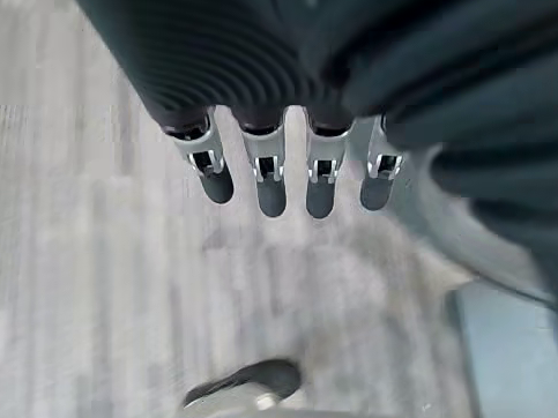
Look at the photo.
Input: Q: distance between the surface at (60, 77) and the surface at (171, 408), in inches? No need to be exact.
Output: about 21 inches
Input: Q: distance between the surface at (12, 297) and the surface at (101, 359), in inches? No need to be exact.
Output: about 6 inches
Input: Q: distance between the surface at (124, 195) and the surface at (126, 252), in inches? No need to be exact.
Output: about 4 inches
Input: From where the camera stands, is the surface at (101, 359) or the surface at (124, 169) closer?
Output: the surface at (101, 359)
